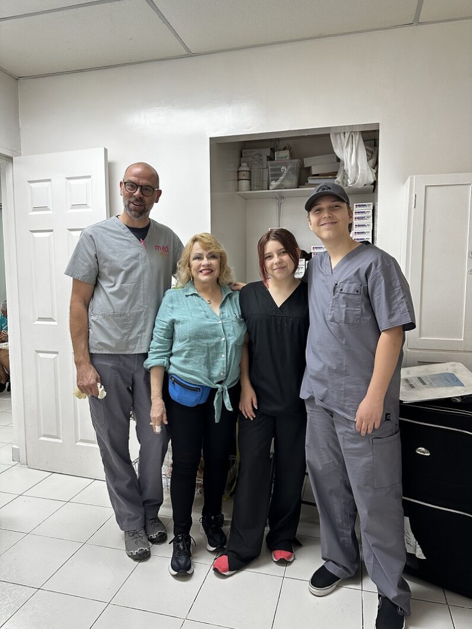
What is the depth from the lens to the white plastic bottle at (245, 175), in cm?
323.0
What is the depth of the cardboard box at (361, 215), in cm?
282.0
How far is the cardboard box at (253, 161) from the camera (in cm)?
327.3
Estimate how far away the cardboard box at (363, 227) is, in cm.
280.3
